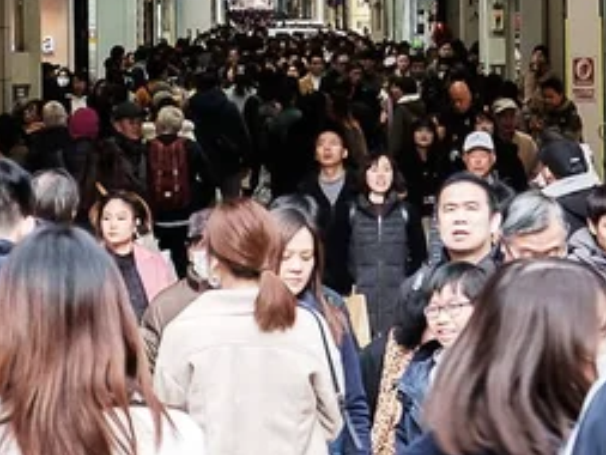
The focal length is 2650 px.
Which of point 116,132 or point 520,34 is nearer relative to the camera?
point 116,132

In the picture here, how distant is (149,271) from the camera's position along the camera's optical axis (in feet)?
36.5

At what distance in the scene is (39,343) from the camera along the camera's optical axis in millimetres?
4782

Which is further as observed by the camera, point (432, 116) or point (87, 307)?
point (432, 116)

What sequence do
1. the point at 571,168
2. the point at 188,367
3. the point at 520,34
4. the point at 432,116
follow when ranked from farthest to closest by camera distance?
the point at 520,34
the point at 432,116
the point at 571,168
the point at 188,367

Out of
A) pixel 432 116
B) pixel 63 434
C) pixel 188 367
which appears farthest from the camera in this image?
pixel 432 116

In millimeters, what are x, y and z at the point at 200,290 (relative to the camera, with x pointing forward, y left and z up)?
(9112, 354, -218)

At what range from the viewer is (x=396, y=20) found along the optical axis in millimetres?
75672

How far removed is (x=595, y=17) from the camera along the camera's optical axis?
24.8 metres

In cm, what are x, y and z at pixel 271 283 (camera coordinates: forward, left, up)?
(781, 9, -17)

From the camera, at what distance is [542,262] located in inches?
197

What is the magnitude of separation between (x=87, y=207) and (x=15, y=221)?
6.89 m

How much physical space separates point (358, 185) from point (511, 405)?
33.4ft

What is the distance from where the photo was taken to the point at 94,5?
5003 centimetres

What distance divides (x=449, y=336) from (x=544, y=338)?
2.77m

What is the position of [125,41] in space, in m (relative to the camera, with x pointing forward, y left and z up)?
(55.92, 3.75, 3.92)

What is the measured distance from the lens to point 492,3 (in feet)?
121

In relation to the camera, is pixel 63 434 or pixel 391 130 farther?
pixel 391 130

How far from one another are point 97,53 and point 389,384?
42.9 m

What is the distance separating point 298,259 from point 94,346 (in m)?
4.20

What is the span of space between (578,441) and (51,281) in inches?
54.9

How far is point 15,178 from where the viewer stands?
7.68 metres

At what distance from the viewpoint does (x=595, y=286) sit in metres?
4.94
